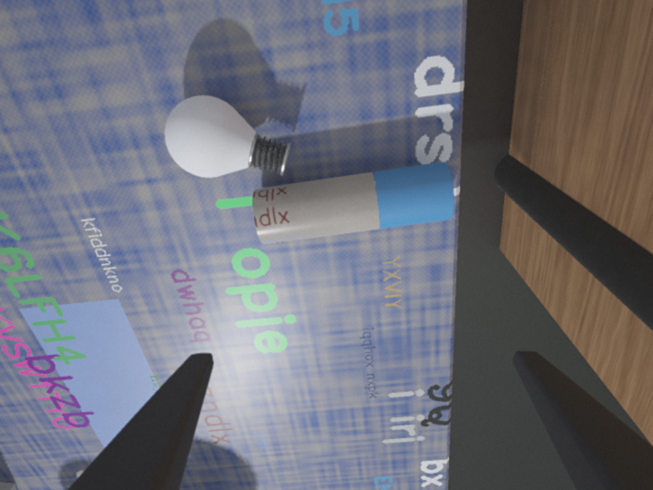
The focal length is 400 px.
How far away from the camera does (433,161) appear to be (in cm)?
15.0

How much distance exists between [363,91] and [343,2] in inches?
1.08

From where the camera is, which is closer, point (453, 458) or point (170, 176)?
point (170, 176)

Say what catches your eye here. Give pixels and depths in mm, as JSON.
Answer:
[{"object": "battery", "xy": [354, 203], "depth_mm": 137}, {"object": "bulb", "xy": [219, 140], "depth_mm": 122}]

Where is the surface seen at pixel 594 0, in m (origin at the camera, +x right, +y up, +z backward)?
(0.350, 0.319, -0.518)

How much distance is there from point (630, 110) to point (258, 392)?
53.6 centimetres

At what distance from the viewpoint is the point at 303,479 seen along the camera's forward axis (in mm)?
248

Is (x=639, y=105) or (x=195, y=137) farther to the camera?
(x=639, y=105)

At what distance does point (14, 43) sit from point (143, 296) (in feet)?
0.34

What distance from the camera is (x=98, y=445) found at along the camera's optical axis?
9.13 inches

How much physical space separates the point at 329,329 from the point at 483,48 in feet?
2.43

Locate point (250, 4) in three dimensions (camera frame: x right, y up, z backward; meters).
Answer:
(-0.024, 0.076, -0.126)

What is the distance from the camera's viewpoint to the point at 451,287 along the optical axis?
7.00 inches

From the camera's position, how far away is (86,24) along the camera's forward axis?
12.9 centimetres

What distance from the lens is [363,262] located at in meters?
0.17

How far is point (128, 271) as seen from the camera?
0.17 meters

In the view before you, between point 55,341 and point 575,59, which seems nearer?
point 55,341

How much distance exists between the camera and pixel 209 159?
4.90 inches
